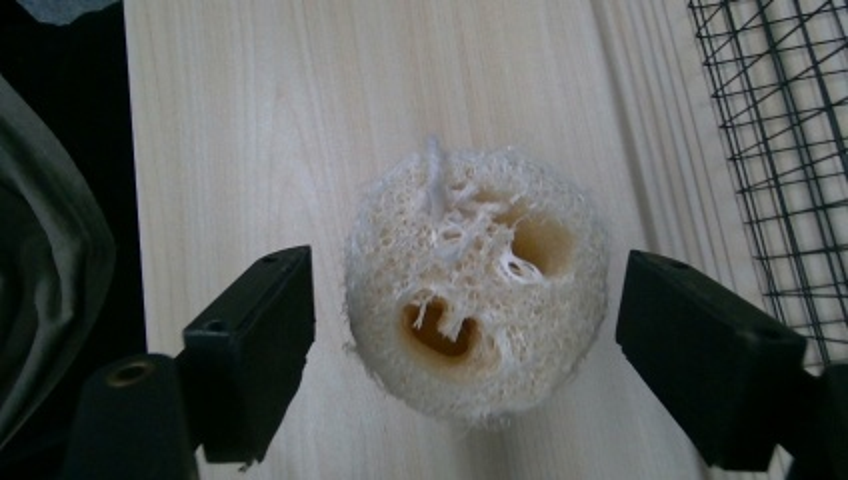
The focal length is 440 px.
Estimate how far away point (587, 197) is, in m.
0.173
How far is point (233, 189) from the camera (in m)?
0.186
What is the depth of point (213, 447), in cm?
7.0
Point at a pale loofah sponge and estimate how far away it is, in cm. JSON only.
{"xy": [475, 255], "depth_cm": 9.2}
